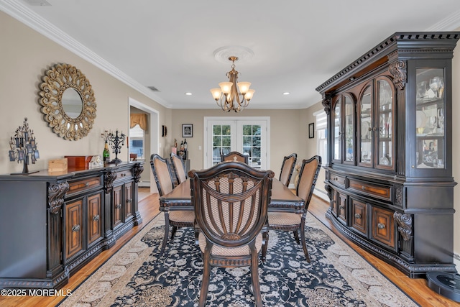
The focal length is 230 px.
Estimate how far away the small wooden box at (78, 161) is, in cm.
248.4
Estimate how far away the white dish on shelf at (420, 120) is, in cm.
210.5
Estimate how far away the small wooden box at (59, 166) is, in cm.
210.4
